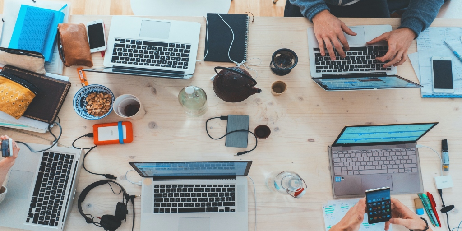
> In this picture, how far from the camera is the silver laptop at 151,47?
A: 181.8 centimetres
B: 94.3 centimetres
B: 94.3 centimetres
> At what distance from the camera does the laptop keyboard at 374,161 appear?
A: 44.6 centimetres
B: 92.2 centimetres
B: 92.2 centimetres
> Need depth of the silver laptop lid at 192,169 from the camera.
A: 16.4 centimetres
B: 28.3 centimetres
C: 49.1 centimetres
D: 84.9 centimetres
D: 84.9 centimetres
> Range to the blue notebook at 36,30?
A: 94.2 centimetres
B: 64.8 centimetres
A: 94.2 centimetres
> How far would I have to move to get from the gray laptop with blue screen at 364,82 to the silver laptop at 151,47 in a straight line?
A: 68.6 centimetres
B: 42.9 centimetres
C: 109.8 centimetres
D: 26.8 centimetres
A: 68.6 centimetres
> What distance separates the gray laptop with blue screen at 364,82 from the camera?
A: 183.4 centimetres
B: 91.1 centimetres
C: 22.5 centimetres
D: 45.3 centimetres
B: 91.1 centimetres
> How much distance separates the camera from the point at 336,151?
A: 329.3 centimetres
B: 92.6 centimetres
C: 174.6 centimetres
B: 92.6 centimetres
> Tell me the distance between the camera and the point at 229,198.
A: 89.4 centimetres
B: 46.0 centimetres
A: 89.4 centimetres
